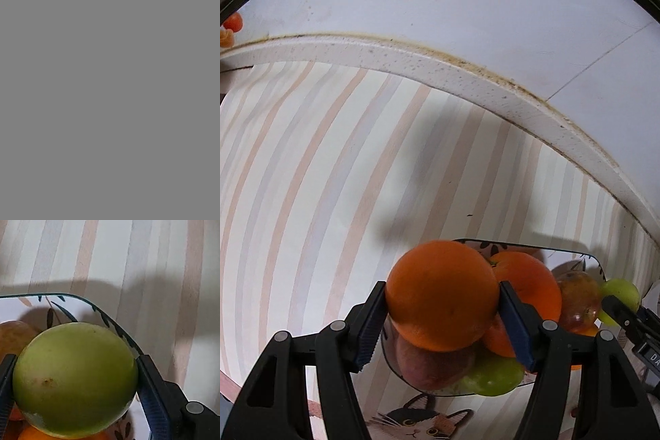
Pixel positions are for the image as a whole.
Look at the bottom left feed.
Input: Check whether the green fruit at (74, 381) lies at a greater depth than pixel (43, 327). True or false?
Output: false
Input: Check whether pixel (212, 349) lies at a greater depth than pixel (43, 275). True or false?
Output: false
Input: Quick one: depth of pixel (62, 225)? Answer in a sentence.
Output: The camera is 192mm from pixel (62, 225).
